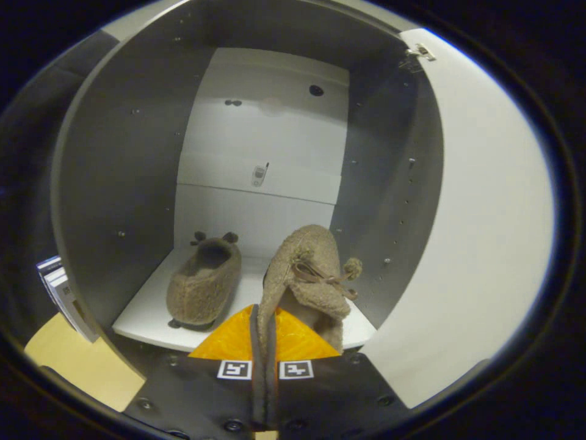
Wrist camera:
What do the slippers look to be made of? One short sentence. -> They look like they're made of a soft knitted or woolly fabric.
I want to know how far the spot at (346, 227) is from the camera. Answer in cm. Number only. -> 38.0
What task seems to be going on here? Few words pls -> Moving slippers in or out of a cabinet
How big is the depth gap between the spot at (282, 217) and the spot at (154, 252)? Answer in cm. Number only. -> 15.6
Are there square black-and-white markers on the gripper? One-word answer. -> Yes
